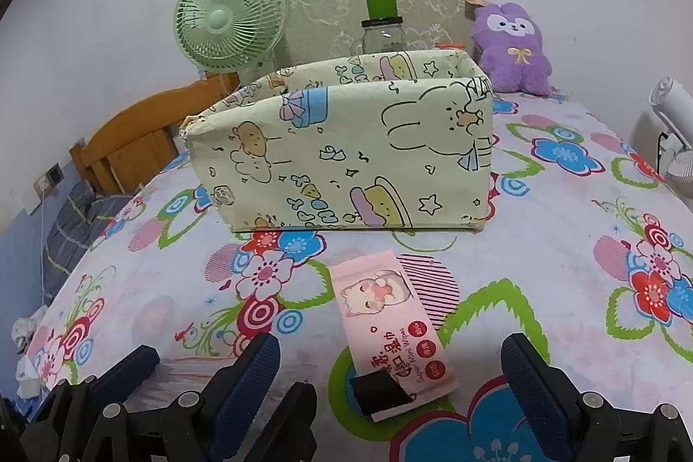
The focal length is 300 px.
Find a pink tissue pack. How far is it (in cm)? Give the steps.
Position in the image: (387, 326)
Edges: (349, 345), (429, 318)
Size in the image = sqrt((429 - 349)^2 + (345 - 318)^2) = 84 px
Actual size ≈ 3.9 cm
Depth = focal length * actual size / size in the image = 300 * 3.9 / 84 = 13.9 cm
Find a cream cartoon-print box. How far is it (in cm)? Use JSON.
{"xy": [382, 141], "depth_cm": 15.3}
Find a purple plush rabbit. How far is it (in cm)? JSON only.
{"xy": [508, 39], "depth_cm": 40.3}
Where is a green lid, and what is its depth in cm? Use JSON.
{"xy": [382, 5], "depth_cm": 38.3}
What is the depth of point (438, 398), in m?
0.12
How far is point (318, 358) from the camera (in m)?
0.14
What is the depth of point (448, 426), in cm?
10.9
